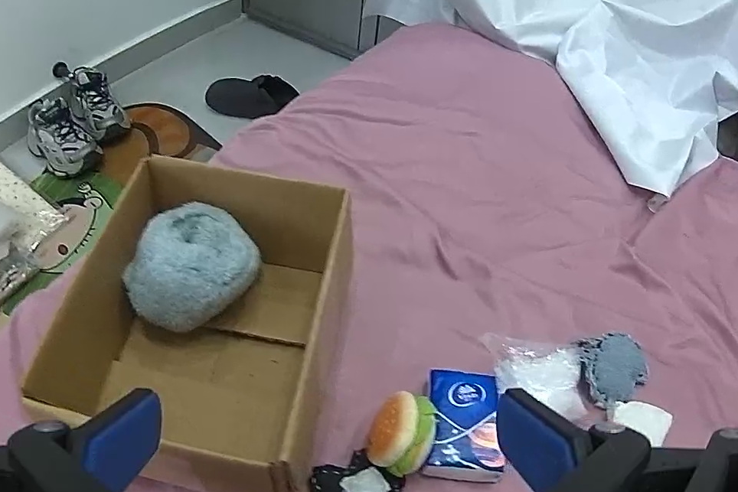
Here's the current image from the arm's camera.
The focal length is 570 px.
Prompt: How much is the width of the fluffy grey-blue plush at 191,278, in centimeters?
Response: 9.6 cm

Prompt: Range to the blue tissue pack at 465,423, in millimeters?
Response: 347 mm

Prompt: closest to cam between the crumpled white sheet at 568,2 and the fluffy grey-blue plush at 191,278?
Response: The fluffy grey-blue plush

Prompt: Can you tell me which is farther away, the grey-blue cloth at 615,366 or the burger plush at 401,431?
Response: The grey-blue cloth

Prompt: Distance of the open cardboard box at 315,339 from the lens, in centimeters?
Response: 30.5 cm

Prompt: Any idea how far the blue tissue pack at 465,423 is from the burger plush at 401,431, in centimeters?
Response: 5.3 cm

